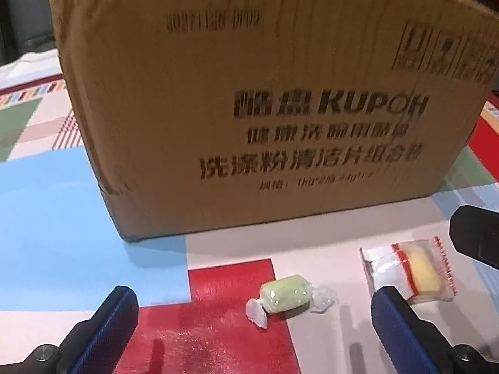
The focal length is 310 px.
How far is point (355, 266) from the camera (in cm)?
17.4
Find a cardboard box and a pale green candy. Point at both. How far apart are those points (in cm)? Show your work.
Cardboard box: pixel (240, 87), depth ≈ 11.4 cm
Pale green candy: pixel (285, 294), depth ≈ 15.0 cm
Offset in the image plane ≈ 9.2 cm
Depth offset = 15.0 - 11.4 = 3.6 cm
Total distance = √(offset in the image plane² + depth offset²) = √(9.2² + 3.6²) = 9.9 cm
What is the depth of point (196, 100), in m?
0.11
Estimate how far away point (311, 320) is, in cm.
15.1
